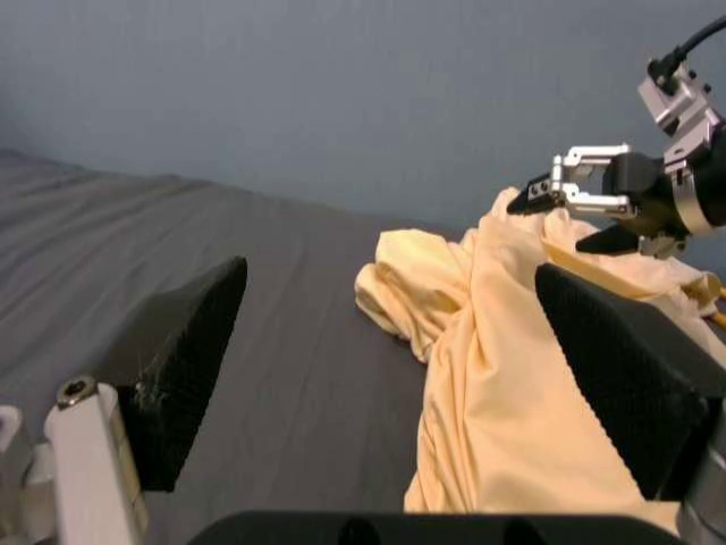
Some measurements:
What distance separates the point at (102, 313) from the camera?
about 40.1 cm
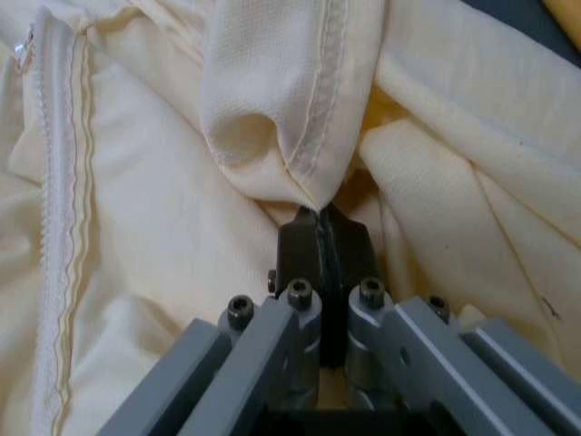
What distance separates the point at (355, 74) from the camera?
about 9.9 cm
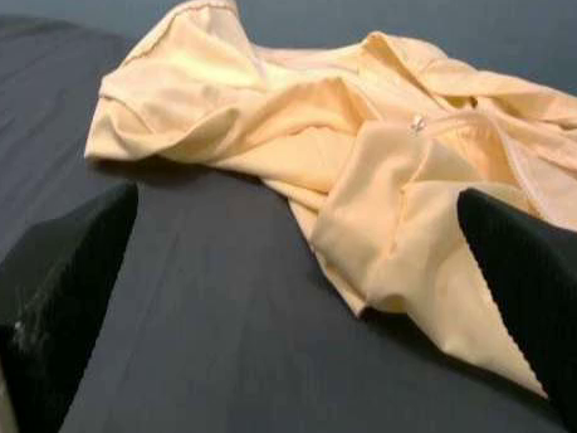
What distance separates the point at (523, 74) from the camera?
about 66.4 cm
